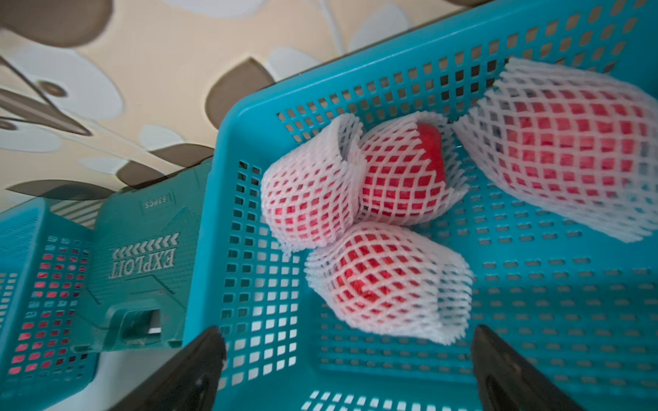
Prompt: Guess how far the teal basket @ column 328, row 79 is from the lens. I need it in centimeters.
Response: It's about 18.6cm away.

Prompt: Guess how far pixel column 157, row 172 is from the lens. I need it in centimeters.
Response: It's about 35.1cm away.

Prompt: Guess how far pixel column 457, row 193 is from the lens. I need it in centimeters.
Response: It's about 18.0cm away.

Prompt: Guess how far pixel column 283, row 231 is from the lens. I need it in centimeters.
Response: It's about 19.1cm away.

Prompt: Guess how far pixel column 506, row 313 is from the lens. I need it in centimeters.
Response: It's about 18.7cm away.

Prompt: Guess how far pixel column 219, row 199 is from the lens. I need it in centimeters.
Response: It's about 20.0cm away.

